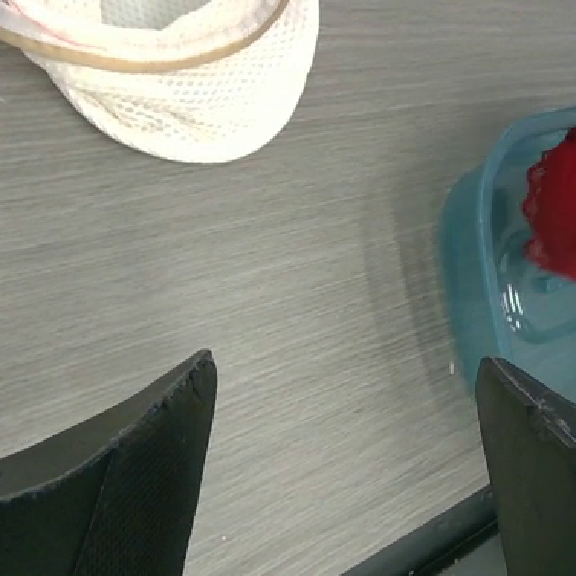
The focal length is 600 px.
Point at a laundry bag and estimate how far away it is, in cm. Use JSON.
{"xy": [174, 31], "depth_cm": 28.5}
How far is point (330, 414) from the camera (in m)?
0.376
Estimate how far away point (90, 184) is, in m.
0.302
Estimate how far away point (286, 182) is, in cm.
36.5
